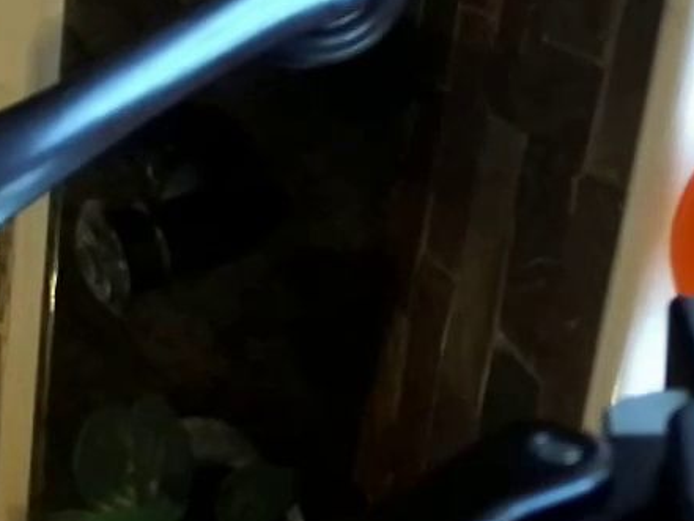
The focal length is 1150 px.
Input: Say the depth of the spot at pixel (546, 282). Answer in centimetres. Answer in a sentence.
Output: That's 34.4 centimetres.
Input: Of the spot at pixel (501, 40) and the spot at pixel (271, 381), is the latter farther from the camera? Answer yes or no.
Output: yes
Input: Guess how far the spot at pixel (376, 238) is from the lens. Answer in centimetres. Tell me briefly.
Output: Roughly 52.2 centimetres from the viewpoint.
